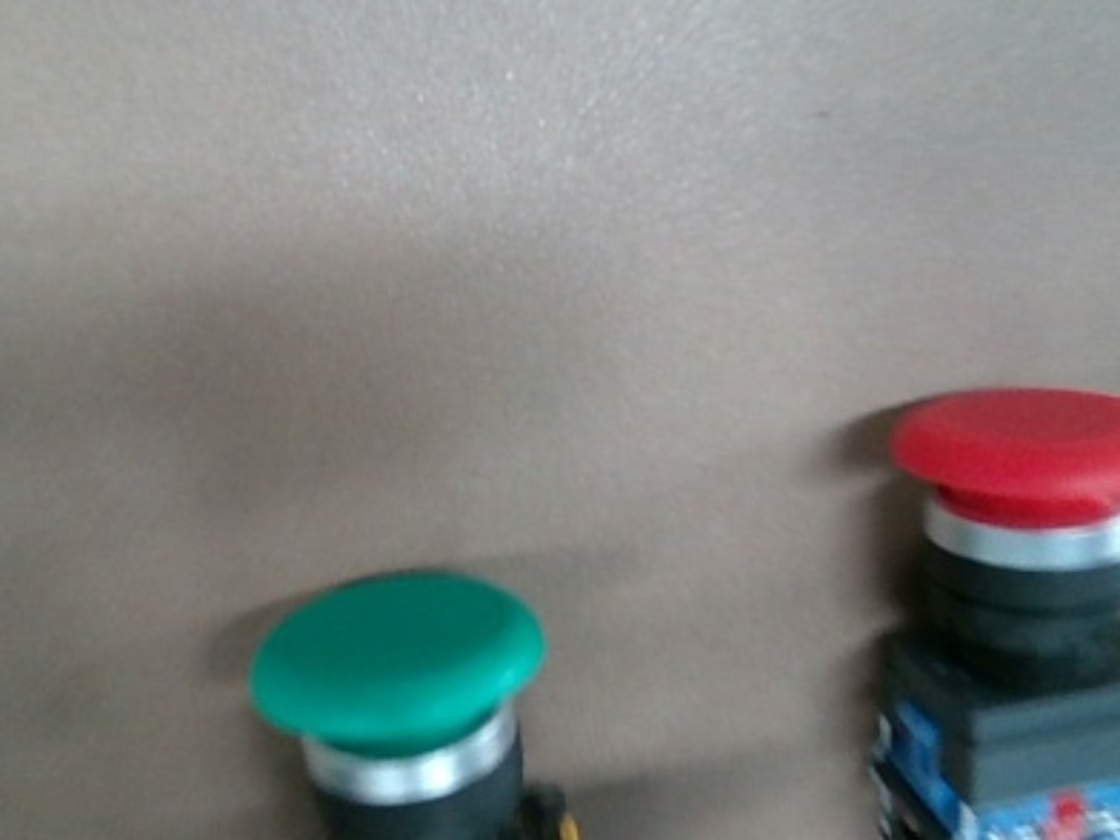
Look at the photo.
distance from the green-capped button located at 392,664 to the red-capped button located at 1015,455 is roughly eighty-four millimetres
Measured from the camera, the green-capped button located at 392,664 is one hundred thirty-eight millimetres away.
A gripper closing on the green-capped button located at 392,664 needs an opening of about thirty-seven millimetres.
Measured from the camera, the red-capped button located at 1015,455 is one hundred forty-three millimetres away.
